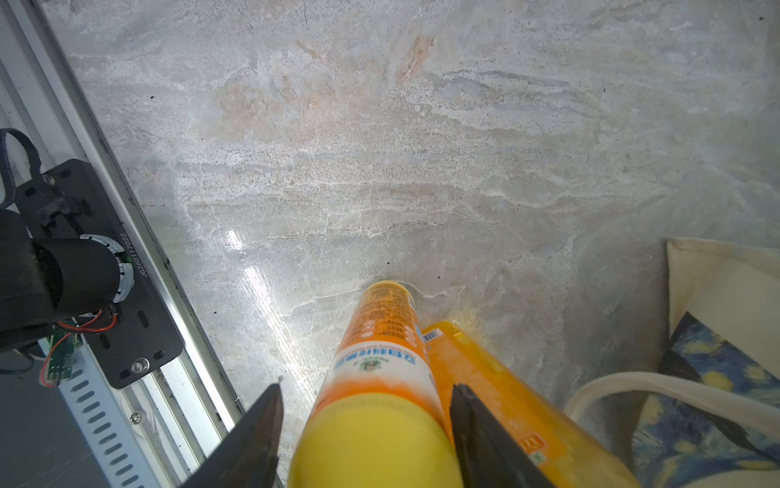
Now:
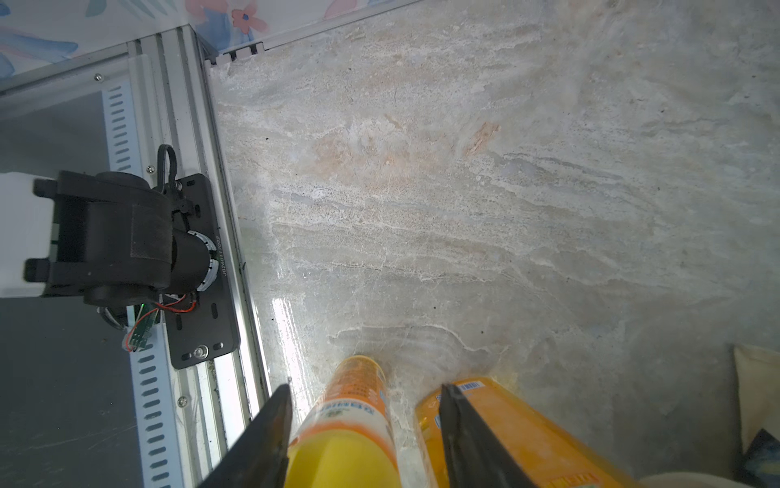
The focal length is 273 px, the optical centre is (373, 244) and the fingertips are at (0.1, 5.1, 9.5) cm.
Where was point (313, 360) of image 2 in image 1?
[269, 344]
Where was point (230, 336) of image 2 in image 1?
[171, 341]
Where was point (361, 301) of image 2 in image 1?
[309, 273]
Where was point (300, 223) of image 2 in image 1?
[221, 198]
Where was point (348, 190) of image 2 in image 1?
[270, 147]
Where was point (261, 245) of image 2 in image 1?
[180, 234]
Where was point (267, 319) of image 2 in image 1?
[209, 313]
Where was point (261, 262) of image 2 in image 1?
[185, 253]
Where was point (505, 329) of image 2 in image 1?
[461, 269]
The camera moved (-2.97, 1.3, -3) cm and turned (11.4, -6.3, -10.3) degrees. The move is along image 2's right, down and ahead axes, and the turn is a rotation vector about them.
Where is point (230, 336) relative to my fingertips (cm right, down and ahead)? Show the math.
In image 1: (171, 341)
Lens distortion: small
With the camera's turn undone = (171, 341) rotated by (-11.4, 6.3, 10.3) degrees = (182, 360)
Parallax in x = 182 - 230 = -48 px
Pixels from centre = 182 - 373 = -191 px
Depth = (focal length * move right - pixels from centre * move ahead) / parallax = (273 * (-2.97) - (-191) * (-3)) / (-48) = (-810.81 - 573) / (-48) = -1383.81 / (-48) = 28.8 cm
Right of the camera ~ -15.0 cm
Down from the camera ~ 9.0 cm
From the fingertips = (right, down, depth) - fingertips = (-15.0, 9.0, 28.8) - (0.1, 5.1, 9.5) = (-15.1, 3.9, 19.3) cm
If I closed now, would that point be between the fingertips? no
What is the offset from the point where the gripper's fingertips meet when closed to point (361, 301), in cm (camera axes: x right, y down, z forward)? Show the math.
In image 1: (309, 273)
Lens distortion: small
With the camera's turn undone = (309, 273) rotated by (-11.4, 6.3, 10.3) degrees = (329, 319)
Parallax in x = 329 - 361 = -32 px
Pixels from centre = 329 - 373 = -44 px
Depth = (focal length * move right - pixels from centre * move ahead) / parallax = (273 * (-2.97) - (-44) * (-3)) / (-32) = (-810.81 - 132) / (-32) = -942.81 / (-32) = 29.5 cm
Right of the camera ~ -1.3 cm
Down from the camera ~ 5.8 cm
From the fingertips = (right, down, depth) - fingertips = (-1.3, 5.8, 29.5) - (0.1, 5.1, 9.5) = (-1.4, 0.7, 20.0) cm
If I closed now, would that point be between the fingertips? no
